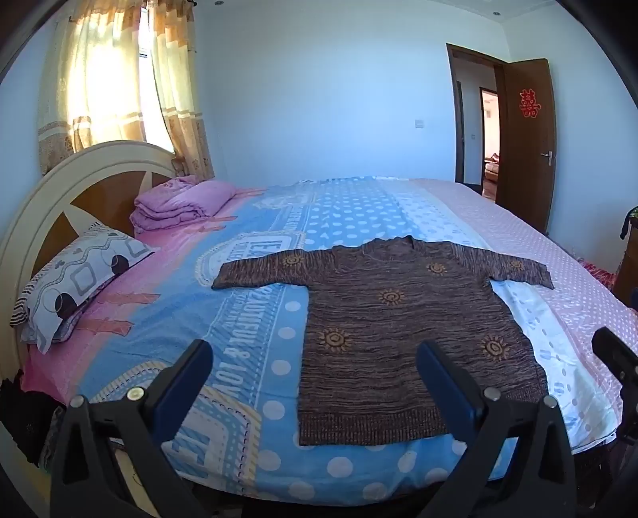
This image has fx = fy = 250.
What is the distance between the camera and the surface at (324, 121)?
Looks like 2038 mm.
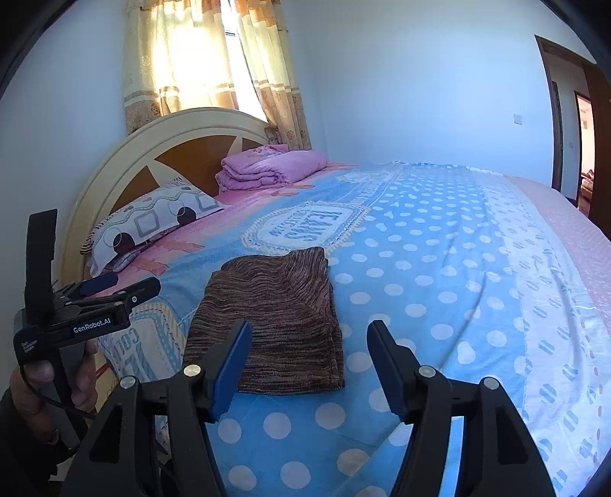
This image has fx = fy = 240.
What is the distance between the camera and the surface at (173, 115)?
Looks like 882 mm.
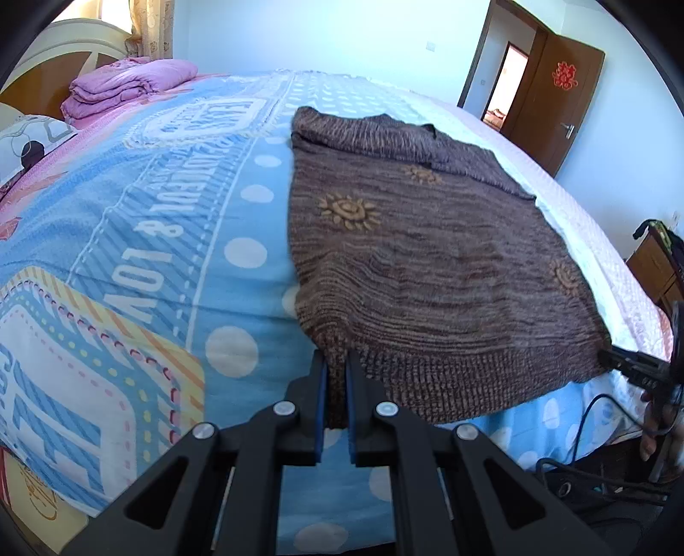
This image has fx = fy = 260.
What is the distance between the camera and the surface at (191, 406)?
Looks like 113 mm.
